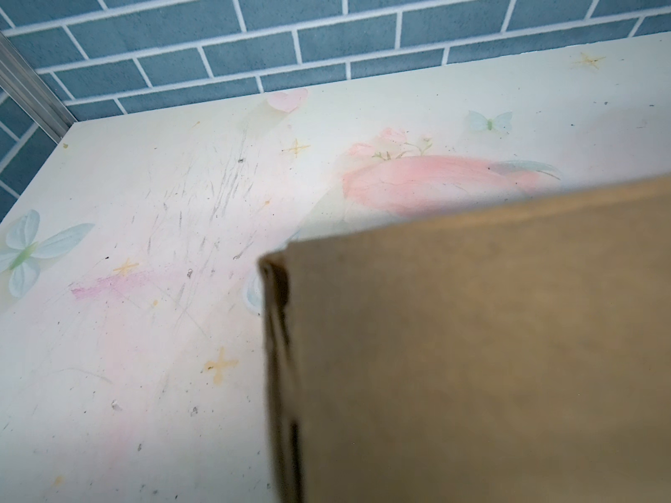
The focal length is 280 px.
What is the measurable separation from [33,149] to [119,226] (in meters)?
0.283

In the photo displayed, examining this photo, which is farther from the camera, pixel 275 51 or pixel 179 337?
pixel 275 51

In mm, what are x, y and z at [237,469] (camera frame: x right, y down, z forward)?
(-57, 119, 154)

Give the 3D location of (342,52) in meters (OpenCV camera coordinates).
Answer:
(0.007, -0.241, 0.391)

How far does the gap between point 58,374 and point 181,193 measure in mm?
181

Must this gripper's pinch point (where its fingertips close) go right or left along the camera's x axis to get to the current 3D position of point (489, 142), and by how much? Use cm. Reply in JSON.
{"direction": "right", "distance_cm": 15.1}

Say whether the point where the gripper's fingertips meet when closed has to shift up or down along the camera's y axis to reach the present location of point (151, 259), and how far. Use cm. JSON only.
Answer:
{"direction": "up", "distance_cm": 5.1}

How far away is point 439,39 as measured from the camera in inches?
15.05

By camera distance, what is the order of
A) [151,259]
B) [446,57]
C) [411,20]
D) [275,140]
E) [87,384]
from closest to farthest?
[87,384] → [151,259] → [275,140] → [411,20] → [446,57]

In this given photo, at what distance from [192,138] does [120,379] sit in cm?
26.9

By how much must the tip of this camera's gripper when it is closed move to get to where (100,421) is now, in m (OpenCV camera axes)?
(-0.156, 0.049, 0.087)

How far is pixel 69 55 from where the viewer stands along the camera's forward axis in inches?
15.09

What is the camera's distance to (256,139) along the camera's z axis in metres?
0.333

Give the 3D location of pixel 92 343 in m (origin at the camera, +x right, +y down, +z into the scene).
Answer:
(-0.193, 0.068, 0.211)

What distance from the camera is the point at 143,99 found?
0.430 m

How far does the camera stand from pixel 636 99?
29.6 cm

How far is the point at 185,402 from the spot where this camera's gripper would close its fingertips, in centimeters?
13.6

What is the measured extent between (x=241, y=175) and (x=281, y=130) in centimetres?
7.7

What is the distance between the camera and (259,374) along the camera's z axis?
183 millimetres

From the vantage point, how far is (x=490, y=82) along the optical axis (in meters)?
0.339

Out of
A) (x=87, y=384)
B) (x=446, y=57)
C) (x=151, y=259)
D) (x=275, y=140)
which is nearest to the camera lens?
(x=87, y=384)

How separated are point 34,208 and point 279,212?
298 millimetres

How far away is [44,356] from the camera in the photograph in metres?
0.209

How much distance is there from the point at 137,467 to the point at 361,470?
0.138 m

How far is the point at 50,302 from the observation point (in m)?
0.238

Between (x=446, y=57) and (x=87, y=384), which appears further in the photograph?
(x=446, y=57)

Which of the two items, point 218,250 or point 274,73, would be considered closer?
point 218,250
